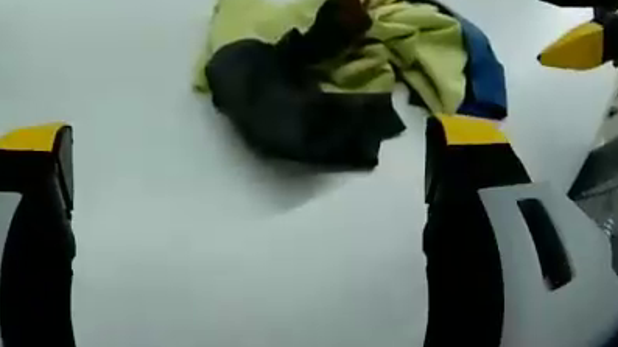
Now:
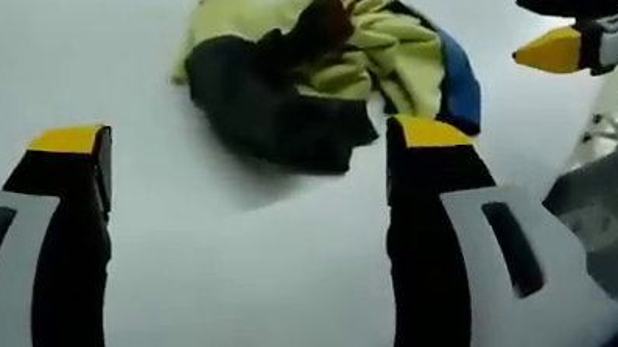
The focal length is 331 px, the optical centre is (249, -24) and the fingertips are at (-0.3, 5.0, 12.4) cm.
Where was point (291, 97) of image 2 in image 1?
[315, 95]
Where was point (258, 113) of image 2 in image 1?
[282, 113]
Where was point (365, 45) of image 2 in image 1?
[384, 37]
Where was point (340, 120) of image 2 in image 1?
[366, 115]
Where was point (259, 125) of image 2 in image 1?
[284, 125]
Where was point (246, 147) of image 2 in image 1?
[273, 148]
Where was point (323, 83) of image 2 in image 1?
[345, 78]
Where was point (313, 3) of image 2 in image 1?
[329, 0]
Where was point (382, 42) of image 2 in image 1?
[401, 33]
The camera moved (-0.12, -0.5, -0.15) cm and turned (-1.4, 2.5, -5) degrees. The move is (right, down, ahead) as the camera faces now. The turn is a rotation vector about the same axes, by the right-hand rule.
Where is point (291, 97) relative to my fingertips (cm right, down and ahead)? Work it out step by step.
Match in image 1: (315, 95)
Lens distortion: small
Without the rotation = (315, 95) rotated by (1.4, -2.5, 5) degrees = (290, 90)
Shift in y = 90 - 97 = -7 px, too small to triangulate
Depth ~ 23.0 cm
Right of the camera ~ 3.1 cm
Down from the camera ~ 8.8 cm
Offset = (right, down, depth) - fingertips = (3.1, 8.8, 23.0) - (-0.3, 5.0, 12.4) = (3.4, 3.8, 10.6) cm
Would the fingertips close on that exact spot? no
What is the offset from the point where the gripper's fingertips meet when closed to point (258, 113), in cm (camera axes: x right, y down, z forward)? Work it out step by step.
Match in image 1: (282, 113)
Lens distortion: small
Without the rotation = (282, 113) rotated by (1.4, -2.5, 5) degrees = (256, 105)
Shift in y = 105 - 113 = -8 px, too small to triangulate
Depth ~ 20.3 cm
Right of the camera ~ 0.6 cm
Down from the camera ~ 8.9 cm
Offset = (right, down, depth) - fingertips = (0.6, 8.9, 20.3) - (-0.3, 5.0, 12.4) = (0.9, 3.9, 7.9) cm
Would the fingertips close on that exact spot? no
